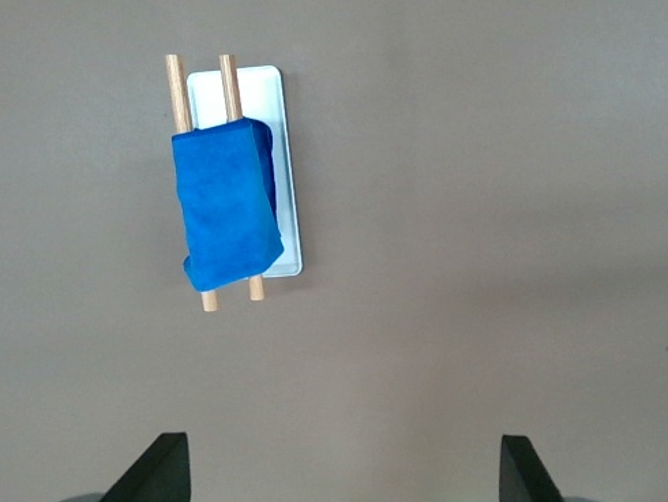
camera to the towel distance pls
51.8 centimeters

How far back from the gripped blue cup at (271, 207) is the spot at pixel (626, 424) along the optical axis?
Can't see any gripped blue cup

